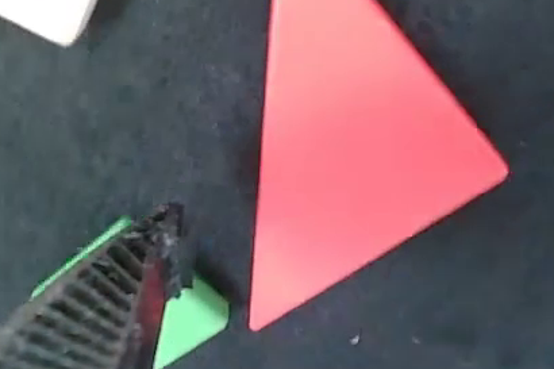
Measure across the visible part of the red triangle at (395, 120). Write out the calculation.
Physical size ≈ 4.0 cm
Edge pixels: (262, 110), (476, 126)
Size in pixels = √((476 − 262)² + (126 − 110)²) = 215 px
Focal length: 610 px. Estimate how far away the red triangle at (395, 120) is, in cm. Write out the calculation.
Depth = focal length × physical size / size in pixels = 610 × 4.0 / 215 = 11.3 cm
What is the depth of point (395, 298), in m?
0.150
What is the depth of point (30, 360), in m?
0.087
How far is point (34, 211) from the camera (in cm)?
14.4
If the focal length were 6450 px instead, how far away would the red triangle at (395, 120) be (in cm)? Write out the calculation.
Depth = focal length × physical size / size in pixels = 6450 × 4.0 / 215 = 120.0 cm
